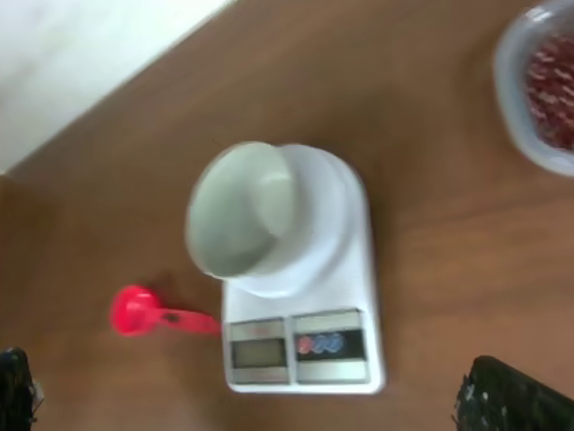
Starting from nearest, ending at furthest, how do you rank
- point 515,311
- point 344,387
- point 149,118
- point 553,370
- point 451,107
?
point 553,370
point 515,311
point 344,387
point 451,107
point 149,118

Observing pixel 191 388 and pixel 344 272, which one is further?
pixel 191 388

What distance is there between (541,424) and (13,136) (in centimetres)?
103.5

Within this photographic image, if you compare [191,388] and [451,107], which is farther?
[191,388]

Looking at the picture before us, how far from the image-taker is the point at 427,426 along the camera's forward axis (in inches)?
12.77

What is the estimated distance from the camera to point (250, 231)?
42.0 centimetres

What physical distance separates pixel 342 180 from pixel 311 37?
21.2 centimetres

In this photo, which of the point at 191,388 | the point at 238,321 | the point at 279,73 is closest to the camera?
the point at 238,321

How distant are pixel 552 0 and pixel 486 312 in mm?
203

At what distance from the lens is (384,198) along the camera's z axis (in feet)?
1.297

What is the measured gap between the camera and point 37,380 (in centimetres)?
65.3

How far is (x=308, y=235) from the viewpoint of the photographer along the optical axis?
1.222 feet

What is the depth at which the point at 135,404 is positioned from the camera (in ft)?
1.669

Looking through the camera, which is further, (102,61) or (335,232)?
(102,61)

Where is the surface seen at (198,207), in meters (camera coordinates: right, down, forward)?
(-0.083, -0.007, 0.413)

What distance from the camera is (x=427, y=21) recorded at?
0.423 m

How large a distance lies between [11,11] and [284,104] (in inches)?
17.51

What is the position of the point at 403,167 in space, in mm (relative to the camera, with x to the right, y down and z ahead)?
(99, -41, 393)

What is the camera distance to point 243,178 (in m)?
0.423

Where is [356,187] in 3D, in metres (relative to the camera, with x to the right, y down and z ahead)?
(0.059, -0.024, 0.390)

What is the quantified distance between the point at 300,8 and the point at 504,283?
389mm

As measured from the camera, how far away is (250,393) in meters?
0.420

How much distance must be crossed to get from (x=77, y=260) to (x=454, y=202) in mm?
568
